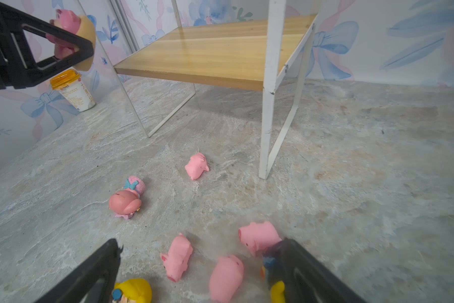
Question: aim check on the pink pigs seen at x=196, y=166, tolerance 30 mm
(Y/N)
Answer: N.

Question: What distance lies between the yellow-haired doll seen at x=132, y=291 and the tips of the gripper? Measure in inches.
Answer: Approx. 5.9 in.

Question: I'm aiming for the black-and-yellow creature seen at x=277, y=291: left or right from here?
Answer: Right.

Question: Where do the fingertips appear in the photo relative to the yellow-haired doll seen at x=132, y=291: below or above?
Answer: Above.

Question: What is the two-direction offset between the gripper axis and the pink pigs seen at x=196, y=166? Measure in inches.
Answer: Left by 0.5 in / down by 2.5 in.

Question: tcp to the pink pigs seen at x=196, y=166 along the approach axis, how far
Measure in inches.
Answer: Approx. 7.5 in.

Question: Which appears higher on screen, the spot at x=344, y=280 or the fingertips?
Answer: The fingertips.

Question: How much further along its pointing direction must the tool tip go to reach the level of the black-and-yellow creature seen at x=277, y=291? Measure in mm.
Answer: Approx. 27 mm.

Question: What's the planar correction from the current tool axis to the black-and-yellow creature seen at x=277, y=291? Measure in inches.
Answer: Right by 2.8 in / down by 3.7 in.

